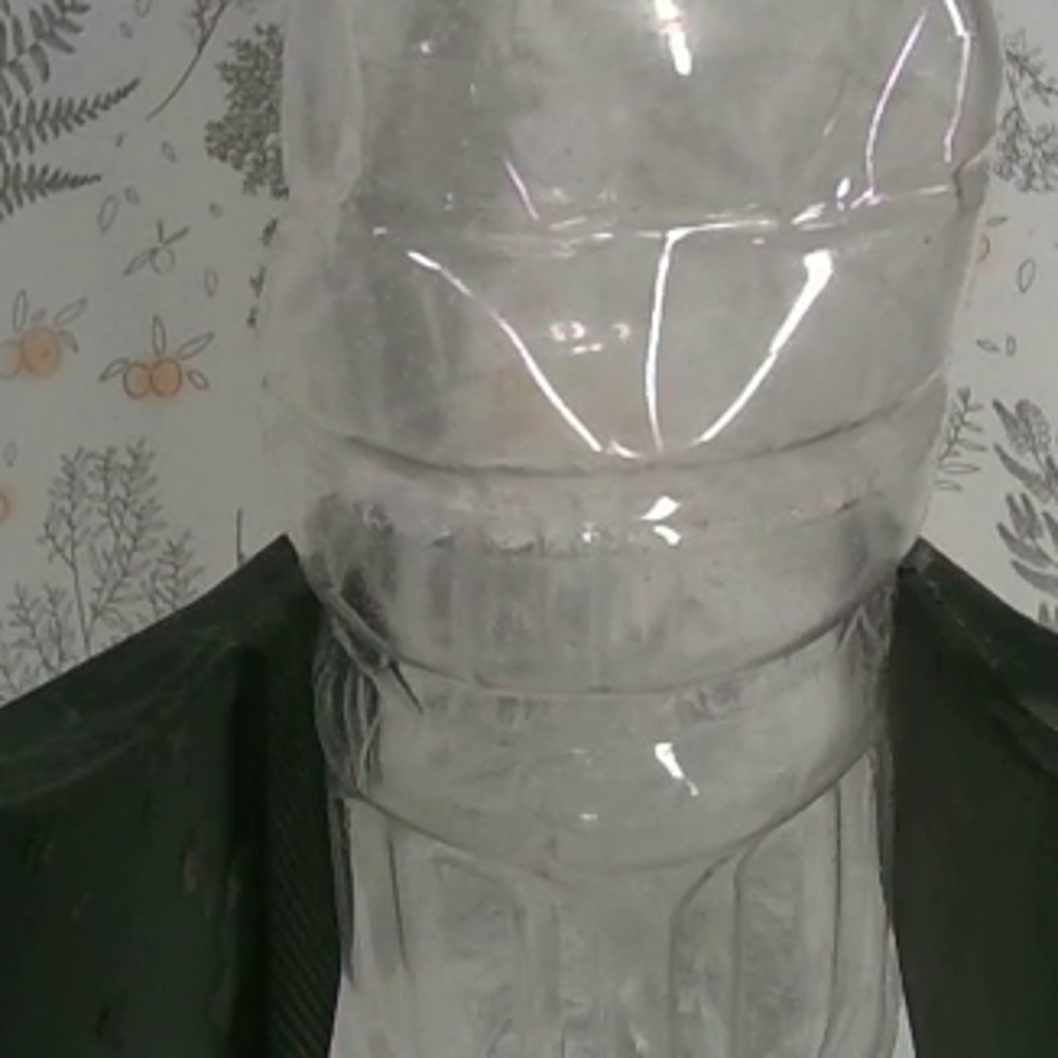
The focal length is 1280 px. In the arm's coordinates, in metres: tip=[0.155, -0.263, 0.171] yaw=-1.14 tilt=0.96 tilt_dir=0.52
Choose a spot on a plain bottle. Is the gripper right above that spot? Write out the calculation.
Plain bottle: at (634, 306)
Where the gripper would land: (614, 532)
Offset right in the image ≈ 0.011 m
Offset up in the image ≈ 0.018 m
Image right, in the arm's axes = (cos(yaw), sin(yaw)) = (cos(-1.14), sin(-1.14)) = (0.418, -0.909)
Image up, in the arm's axes = (-sin(yaw), cos(yaw)) = (0.909, 0.418)
Move = offset right × image right + offset up × image up = 0.011 × (0.418, -0.909) + 0.018 × (0.909, 0.418) = (0.021, -0.002) m
Goal = tip + move = (0.155, -0.263) + (0.021, -0.002) = (0.176, -0.265) m
Distance to move = √(0.021² + (-0.002)²) = 0.021 m
Lined up (within 0.02 m)? 0.021 ≥ 0.02, so no
